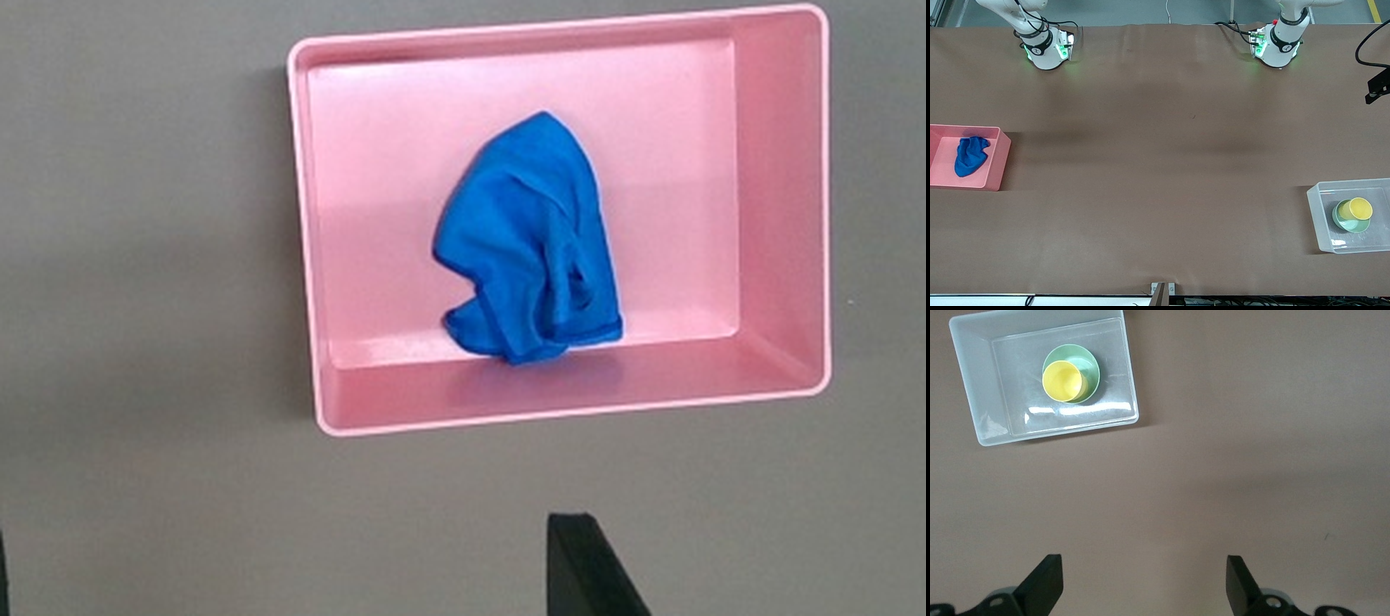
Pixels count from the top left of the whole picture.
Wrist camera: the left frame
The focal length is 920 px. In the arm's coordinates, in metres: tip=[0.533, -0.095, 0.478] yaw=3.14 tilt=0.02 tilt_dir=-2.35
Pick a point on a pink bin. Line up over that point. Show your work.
Pink bin: pixel (557, 405)
Going straight down, the gripper lands at: (305, 229)
Gap right in the image ≈ 0.156 m
Gap up in the image ≈ -0.115 m
Image right, in the arm's axes = (cos(yaw), sin(yaw)) = (cos(3.14), sin(3.14)) = (-1.000, 0.002)
Image up, in the arm's axes = (-sin(yaw), cos(yaw)) = (-0.002, -1.000)
Move = gap right * image right + gap up * image up = 0.156 * (-1.000, 0.002) + (-0.115) * (-0.002, -1.000) = (-0.156, 0.115) m
New position = tip + move = (0.533, -0.095) + (-0.156, 0.115) = (0.377, 0.020) m
Length of the move = sqrt((-0.156)^2 + 0.115^2) = 0.194 m
Lined up before the move (within 0.02 m)? 0.194 >= 0.02, so no
